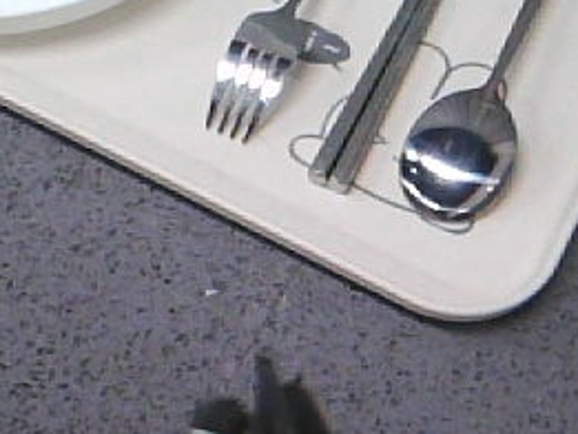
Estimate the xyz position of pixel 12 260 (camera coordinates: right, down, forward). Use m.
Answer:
(-0.090, 0.014, 0.353)

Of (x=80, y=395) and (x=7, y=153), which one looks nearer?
(x=80, y=395)

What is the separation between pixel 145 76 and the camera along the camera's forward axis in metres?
0.390

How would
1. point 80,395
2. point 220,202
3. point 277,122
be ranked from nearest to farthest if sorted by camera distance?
point 80,395
point 220,202
point 277,122

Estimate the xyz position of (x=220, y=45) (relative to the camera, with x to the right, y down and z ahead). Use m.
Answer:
(-0.025, -0.063, 0.399)

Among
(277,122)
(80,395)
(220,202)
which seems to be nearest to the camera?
(80,395)

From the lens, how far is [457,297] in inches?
13.72

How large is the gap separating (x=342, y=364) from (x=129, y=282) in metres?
0.073

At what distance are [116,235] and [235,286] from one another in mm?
44

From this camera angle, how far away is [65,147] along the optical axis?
1.234ft

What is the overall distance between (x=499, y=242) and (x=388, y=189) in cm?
4.0

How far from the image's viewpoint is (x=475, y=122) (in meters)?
0.370

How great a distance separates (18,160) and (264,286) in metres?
0.097

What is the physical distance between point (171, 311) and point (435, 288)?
8.4 cm

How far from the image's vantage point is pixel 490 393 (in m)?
0.337

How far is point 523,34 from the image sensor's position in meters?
0.399

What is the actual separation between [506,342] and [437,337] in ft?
0.070

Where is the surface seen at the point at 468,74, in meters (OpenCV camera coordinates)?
(0.065, -0.052, 0.397)

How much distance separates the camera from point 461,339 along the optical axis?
34.5 cm

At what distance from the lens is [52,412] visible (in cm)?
32.8

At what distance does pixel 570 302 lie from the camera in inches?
13.90

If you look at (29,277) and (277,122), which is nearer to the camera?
(29,277)
